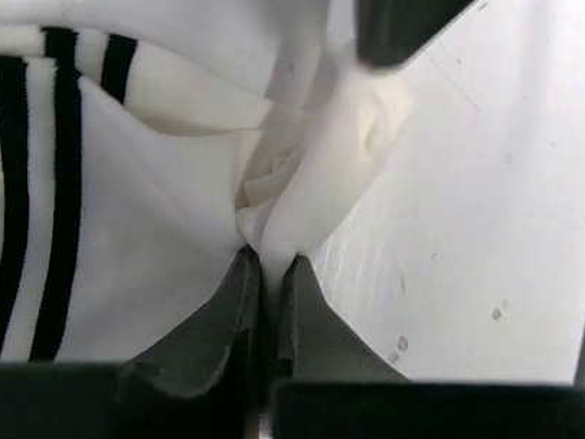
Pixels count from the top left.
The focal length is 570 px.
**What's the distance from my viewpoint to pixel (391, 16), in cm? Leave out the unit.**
10.5

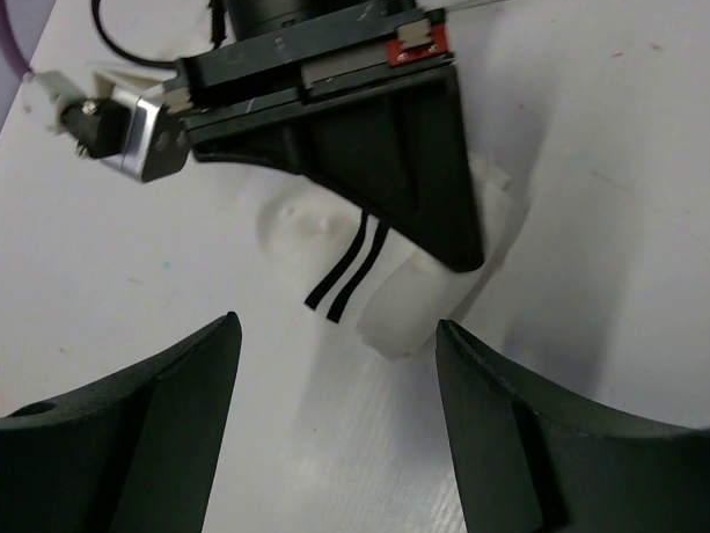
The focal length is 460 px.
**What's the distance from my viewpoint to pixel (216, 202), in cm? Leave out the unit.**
29.6

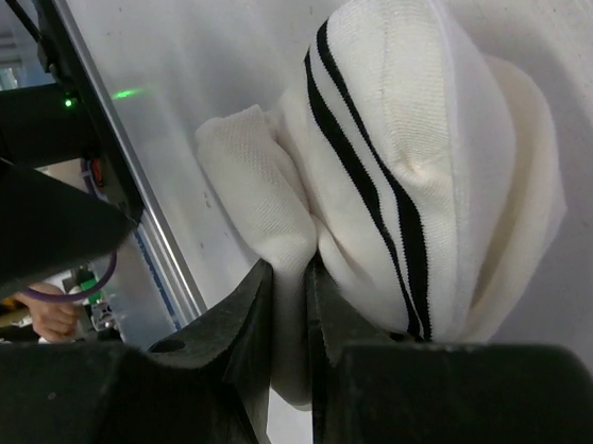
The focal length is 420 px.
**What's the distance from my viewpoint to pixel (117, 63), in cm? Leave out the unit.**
26.5

